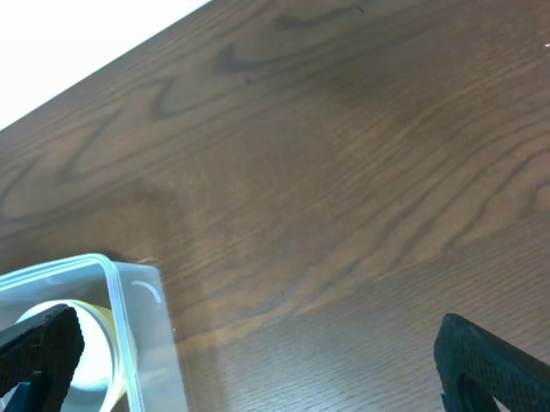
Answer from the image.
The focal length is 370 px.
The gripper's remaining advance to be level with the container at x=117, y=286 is 163 mm.
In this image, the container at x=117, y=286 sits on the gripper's left.
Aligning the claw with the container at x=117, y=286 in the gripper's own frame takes 107 mm left and 107 mm down.
